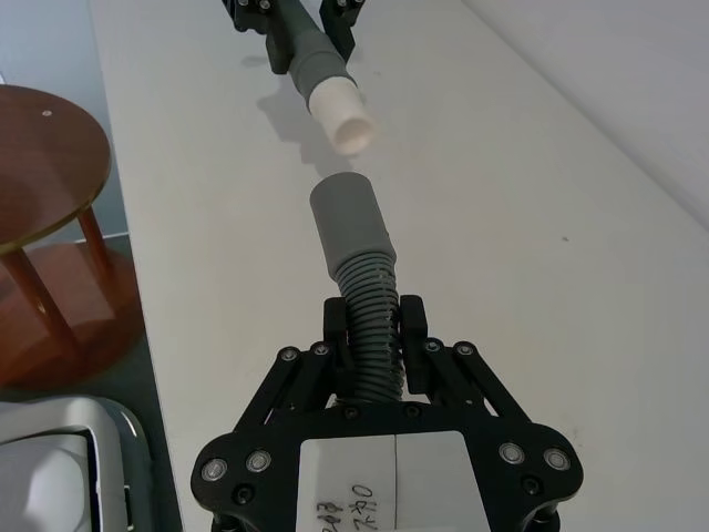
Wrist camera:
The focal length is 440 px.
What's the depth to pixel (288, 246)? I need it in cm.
33 centimetres.
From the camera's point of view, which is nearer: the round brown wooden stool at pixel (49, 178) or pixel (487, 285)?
Pixel (487, 285).
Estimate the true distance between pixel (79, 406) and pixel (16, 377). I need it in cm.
38 centimetres.
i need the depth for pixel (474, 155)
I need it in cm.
40 centimetres.
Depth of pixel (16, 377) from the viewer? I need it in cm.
95 centimetres.
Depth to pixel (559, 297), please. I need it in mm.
325 millimetres.
